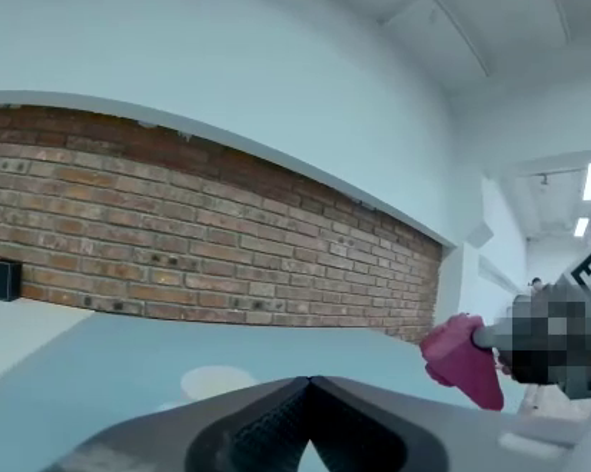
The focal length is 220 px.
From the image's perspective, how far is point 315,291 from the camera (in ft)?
3.032

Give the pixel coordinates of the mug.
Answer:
(213, 382)

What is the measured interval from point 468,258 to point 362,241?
39.66 inches

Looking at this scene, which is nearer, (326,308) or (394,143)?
(326,308)

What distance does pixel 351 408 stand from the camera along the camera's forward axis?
6.7 centimetres

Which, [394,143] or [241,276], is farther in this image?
[394,143]

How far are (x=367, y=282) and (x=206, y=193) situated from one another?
2.834 ft

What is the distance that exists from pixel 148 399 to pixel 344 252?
3.060 ft

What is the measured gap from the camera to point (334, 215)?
101.7cm

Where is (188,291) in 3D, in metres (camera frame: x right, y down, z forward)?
(-0.373, 0.183, 0.684)

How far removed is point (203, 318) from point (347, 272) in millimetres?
673

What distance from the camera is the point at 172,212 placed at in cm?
69.2

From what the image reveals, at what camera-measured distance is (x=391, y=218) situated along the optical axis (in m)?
1.219

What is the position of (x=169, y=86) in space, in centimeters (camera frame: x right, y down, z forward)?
(-41.0, -50.6, 60.1)

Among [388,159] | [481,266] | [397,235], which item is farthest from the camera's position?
[481,266]

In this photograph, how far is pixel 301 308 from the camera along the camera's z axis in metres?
0.880

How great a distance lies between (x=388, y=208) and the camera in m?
1.067

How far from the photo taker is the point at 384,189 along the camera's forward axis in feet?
3.338
